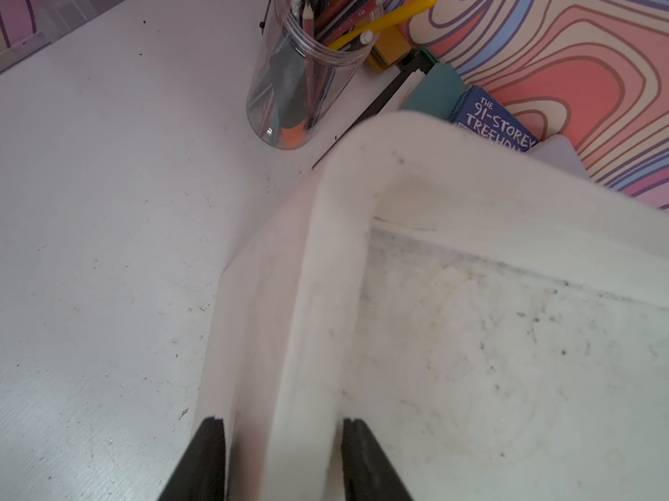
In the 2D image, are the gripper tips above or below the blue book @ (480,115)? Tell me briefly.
In the 2D image, the gripper tips are below the blue book @ (480,115).
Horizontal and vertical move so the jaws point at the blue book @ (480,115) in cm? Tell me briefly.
Approximately 23.0 cm to the right and 5.9 cm up.
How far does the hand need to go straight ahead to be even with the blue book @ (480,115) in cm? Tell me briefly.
Roughly 36.2 cm.
